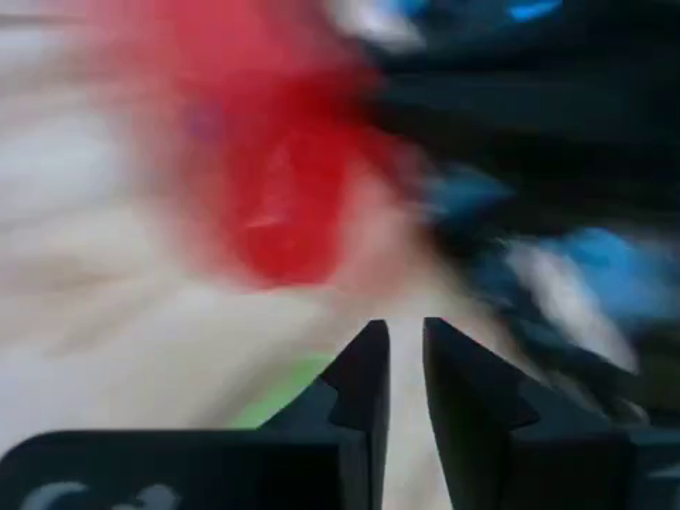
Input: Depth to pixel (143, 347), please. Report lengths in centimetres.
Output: 27.8 cm
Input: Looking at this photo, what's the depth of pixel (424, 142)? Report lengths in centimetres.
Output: 14.1 cm
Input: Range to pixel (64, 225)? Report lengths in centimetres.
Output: 27.8 cm
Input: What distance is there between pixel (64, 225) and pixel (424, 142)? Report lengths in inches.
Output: 9.2 in
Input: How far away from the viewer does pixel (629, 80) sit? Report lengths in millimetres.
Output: 123 mm
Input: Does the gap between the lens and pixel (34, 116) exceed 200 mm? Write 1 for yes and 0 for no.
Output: 1
